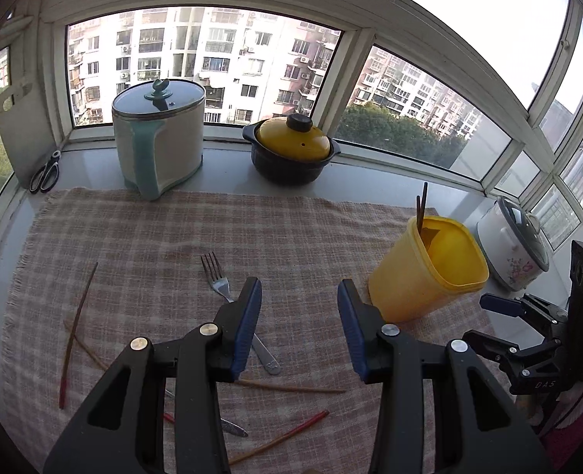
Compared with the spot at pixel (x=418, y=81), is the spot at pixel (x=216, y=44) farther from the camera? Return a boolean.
False
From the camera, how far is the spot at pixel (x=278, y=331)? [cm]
The camera is 28.9 cm from the spot at pixel (x=278, y=331).
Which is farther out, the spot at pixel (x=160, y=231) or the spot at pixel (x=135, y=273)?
The spot at pixel (x=160, y=231), I'd say.
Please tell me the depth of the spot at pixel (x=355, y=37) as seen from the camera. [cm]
It's about 33.9 cm away.
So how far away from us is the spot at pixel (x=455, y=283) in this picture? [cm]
I'd say 31.6 cm.
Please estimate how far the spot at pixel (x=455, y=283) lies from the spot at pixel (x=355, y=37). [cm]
49.8 cm or so.
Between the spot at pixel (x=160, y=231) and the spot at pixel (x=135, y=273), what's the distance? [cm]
Roughly 7.9 cm in a straight line.
